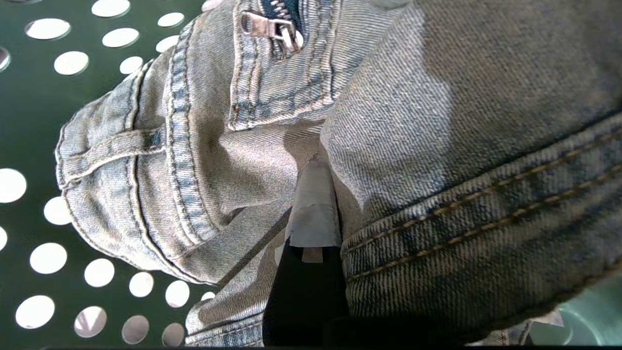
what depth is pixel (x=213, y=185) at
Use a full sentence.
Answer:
The z-distance from the camera to pixel (x=213, y=185) is 131 millimeters.
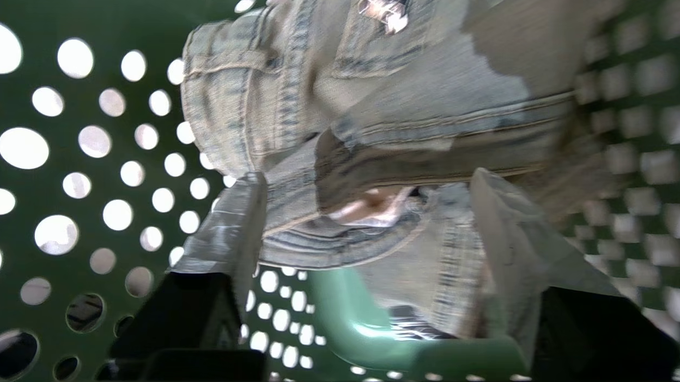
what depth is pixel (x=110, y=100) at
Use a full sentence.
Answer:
The z-distance from the camera to pixel (x=110, y=100) is 187 millimeters.
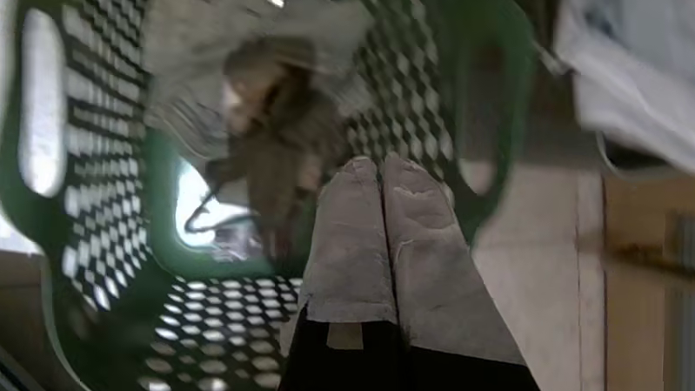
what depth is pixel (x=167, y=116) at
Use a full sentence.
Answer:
The z-distance from the camera to pixel (x=167, y=116) is 546 millimeters.
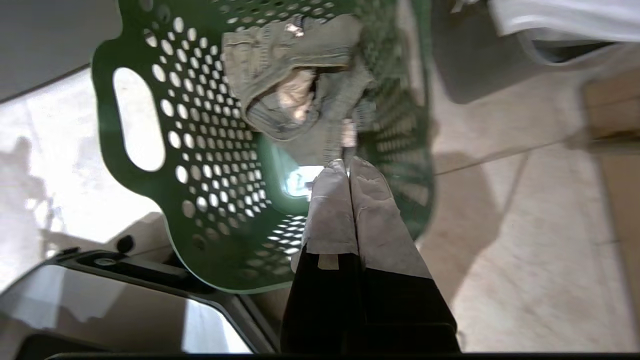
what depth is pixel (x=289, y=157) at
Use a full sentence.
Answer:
The z-distance from the camera to pixel (x=289, y=157) is 547 millimeters.
